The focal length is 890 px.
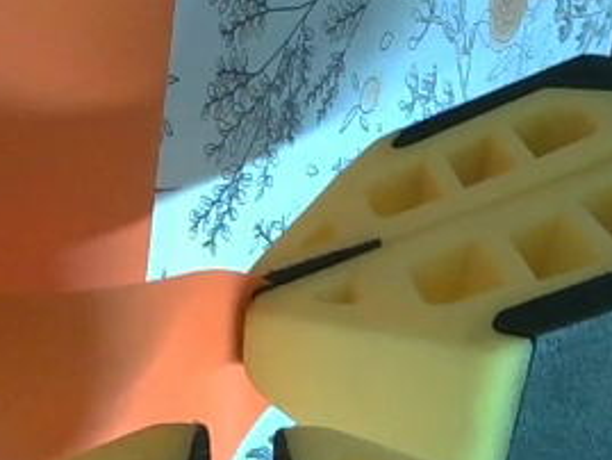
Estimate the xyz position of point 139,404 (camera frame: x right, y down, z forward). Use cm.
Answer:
(-2.8, 2.9, 15.1)

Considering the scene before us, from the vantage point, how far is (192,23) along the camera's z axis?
145 millimetres

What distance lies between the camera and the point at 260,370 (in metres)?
0.126

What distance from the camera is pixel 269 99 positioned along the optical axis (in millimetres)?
172

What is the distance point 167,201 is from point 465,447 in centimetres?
6.6

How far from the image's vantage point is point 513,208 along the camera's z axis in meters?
0.123

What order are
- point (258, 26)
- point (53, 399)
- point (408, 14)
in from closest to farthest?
point (53, 399) → point (258, 26) → point (408, 14)

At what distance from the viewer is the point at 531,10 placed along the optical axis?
0.305 meters

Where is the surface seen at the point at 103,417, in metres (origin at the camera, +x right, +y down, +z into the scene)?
(-0.033, 0.030, 0.144)

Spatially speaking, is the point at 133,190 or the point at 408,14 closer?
the point at 133,190

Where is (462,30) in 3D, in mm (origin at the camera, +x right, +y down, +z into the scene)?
(45, -57, 254)

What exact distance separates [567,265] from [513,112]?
32 mm

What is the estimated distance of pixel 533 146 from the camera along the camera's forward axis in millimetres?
138

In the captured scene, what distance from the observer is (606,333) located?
0.105m

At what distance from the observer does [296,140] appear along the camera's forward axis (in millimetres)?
186

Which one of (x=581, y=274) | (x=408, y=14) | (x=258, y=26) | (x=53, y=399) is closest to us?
(x=581, y=274)

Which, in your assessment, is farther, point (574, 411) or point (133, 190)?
point (133, 190)

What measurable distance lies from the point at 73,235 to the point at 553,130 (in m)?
0.075

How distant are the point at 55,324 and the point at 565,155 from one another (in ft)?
0.255

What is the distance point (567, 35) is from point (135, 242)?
0.256 meters

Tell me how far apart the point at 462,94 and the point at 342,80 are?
8.1 centimetres

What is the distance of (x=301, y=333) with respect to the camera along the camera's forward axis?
11.9 centimetres
